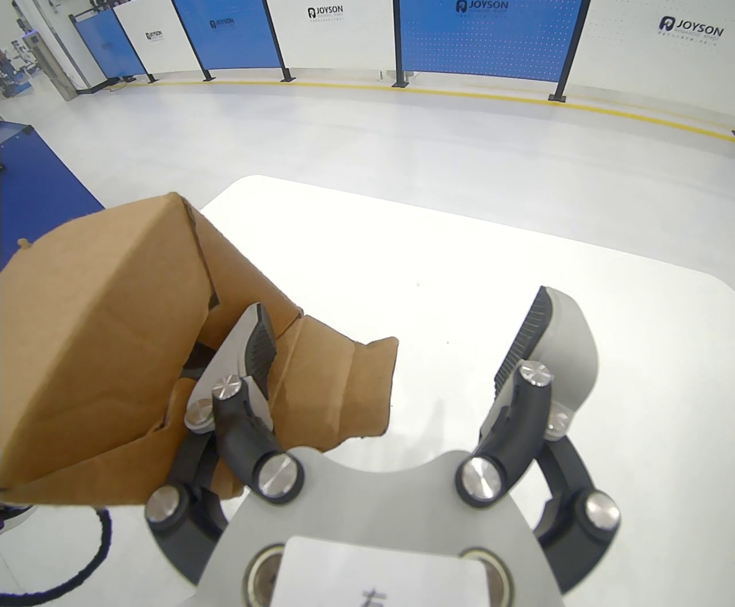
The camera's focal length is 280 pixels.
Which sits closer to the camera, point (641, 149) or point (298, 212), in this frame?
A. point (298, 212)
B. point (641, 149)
A

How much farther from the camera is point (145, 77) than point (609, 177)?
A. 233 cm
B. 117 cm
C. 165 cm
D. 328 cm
A

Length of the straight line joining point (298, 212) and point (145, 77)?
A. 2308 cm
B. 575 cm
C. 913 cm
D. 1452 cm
B

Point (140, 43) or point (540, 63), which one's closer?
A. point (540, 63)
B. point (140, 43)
A

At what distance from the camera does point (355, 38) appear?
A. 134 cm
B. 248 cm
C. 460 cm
B

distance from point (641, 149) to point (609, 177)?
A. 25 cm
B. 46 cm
B

